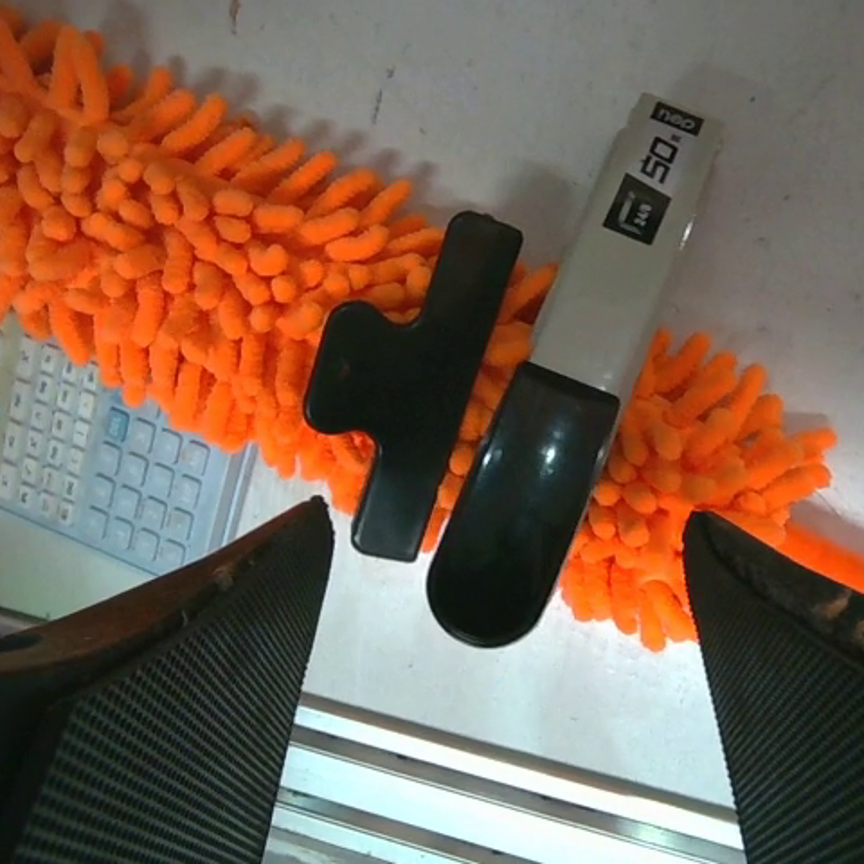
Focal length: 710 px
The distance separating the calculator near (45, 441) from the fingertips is 0.20 m.
